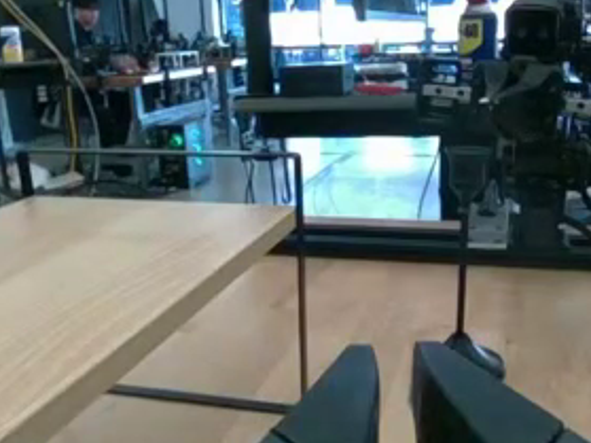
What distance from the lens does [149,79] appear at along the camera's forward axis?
429.5 centimetres

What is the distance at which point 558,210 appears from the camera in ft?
2.389

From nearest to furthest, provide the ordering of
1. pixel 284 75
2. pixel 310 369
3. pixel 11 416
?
pixel 11 416 → pixel 310 369 → pixel 284 75

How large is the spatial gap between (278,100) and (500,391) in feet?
3.590

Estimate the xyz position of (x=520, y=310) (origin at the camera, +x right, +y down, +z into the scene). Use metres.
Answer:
(0.206, 0.082, 0.617)

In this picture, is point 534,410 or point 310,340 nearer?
point 534,410

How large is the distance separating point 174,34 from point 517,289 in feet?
13.823

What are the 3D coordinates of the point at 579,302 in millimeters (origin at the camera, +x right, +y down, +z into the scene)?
(266, 75, 626)

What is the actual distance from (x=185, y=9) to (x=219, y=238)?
449.3 cm

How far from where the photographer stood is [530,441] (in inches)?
2.72

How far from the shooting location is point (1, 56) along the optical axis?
4.325m

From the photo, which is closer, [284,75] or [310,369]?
[310,369]

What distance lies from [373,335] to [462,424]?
50.8cm

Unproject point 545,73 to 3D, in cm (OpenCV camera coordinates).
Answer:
(19.7, -11.6, 53.4)

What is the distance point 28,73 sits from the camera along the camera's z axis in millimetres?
4217

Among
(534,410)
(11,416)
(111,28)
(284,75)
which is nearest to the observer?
(534,410)

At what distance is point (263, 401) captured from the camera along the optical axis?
48.3 centimetres

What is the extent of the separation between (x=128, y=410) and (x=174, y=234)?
0.554ft

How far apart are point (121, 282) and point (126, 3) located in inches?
174.54

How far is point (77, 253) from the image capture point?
352 mm

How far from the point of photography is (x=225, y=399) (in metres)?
0.486

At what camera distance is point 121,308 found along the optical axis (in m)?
0.276

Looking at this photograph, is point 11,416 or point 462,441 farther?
point 11,416
